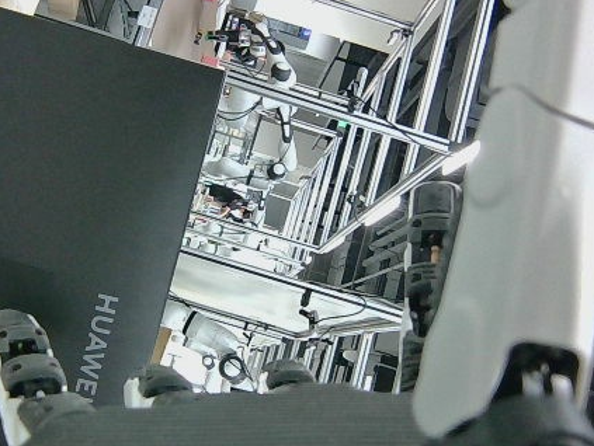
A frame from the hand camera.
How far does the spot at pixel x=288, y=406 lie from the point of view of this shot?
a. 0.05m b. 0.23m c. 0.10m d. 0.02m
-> c
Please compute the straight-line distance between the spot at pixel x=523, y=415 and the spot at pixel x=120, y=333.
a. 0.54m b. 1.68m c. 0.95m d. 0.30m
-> a
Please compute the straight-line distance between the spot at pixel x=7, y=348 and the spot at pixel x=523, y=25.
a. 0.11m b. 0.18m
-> b
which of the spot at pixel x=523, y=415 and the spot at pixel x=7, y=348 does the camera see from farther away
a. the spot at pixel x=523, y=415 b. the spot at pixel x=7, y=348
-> b
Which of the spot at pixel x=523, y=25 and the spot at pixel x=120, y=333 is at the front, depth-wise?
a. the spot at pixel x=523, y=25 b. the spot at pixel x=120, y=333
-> a
